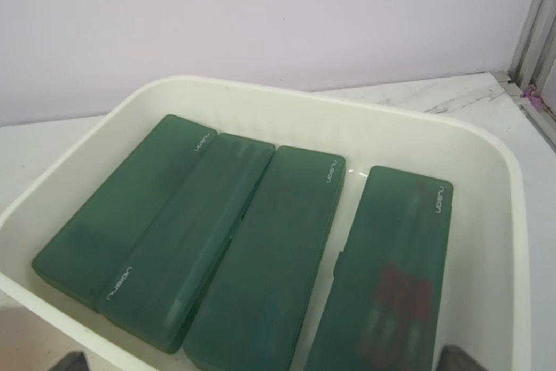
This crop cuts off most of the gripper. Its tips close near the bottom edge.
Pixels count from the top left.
<question>I need the approach-axis distance from the fingertips to the white storage box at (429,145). No need to be exact. Write numbers in words.</question>
<answer>Twenty-two centimetres.</answer>
<question>quick check: the green case at (244,332) left or right of the tool tip</question>
<answer>Left.</answer>
<question>The white storage box is on the left or the right of the end effector?</question>
<answer>Right.</answer>
